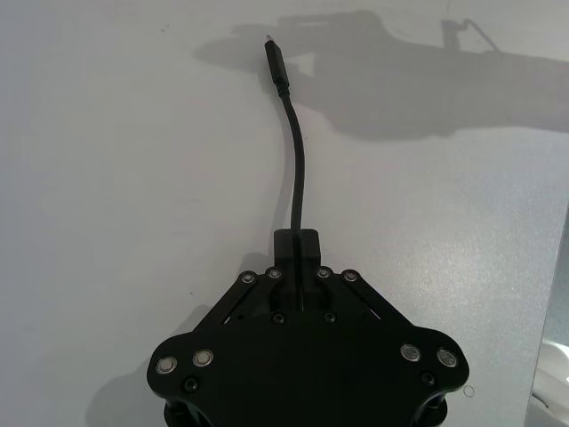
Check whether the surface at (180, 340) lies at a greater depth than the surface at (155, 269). No
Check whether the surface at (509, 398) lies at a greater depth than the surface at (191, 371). Yes
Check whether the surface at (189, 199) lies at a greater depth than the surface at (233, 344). Yes
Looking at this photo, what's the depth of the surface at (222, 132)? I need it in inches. 7.9 inches
